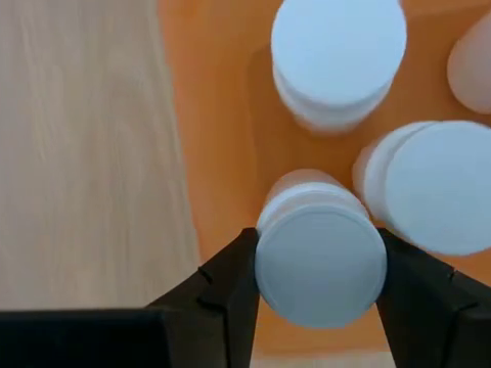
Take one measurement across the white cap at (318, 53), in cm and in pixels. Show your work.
True span: about 3.5 cm
Opposite edges: (272, 53), (403, 53)
Apparent span = 403 - 272 = 131 px
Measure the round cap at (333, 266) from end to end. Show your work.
True span: about 3.3 cm
Opposite edges: (256, 266), (386, 266)
Apparent span = 386 - 256 = 130 px
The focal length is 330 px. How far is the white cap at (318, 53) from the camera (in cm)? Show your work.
Distance from the camera = focal length * true span / apparent span = 330 * 3.5 / 131 = 8.8 cm
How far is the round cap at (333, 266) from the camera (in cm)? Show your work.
Distance from the camera = focal length * true span / apparent span = 330 * 3.3 / 130 = 8.4 cm
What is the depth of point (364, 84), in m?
0.088
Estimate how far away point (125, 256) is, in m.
0.179
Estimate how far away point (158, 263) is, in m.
0.179
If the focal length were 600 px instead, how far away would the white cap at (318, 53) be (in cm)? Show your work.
Distance from the camera = focal length * true span / apparent span = 600 * 3.5 / 131 = 16.0 cm
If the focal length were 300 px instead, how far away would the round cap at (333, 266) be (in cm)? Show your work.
Distance from the camera = focal length * true span / apparent span = 300 * 3.3 / 130 = 7.6 cm
